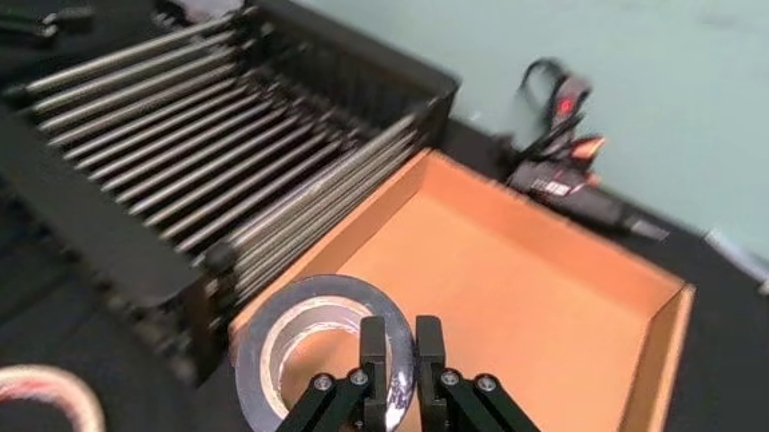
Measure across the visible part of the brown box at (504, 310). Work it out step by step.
True size ≈ 20.8 cm
Edge pixels: (320, 240), (674, 375)
Size in pixels = √((674 − 320)² + (375 − 240)²) = 379 px
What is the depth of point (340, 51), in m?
0.42
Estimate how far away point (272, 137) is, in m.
0.44
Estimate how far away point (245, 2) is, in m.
0.47
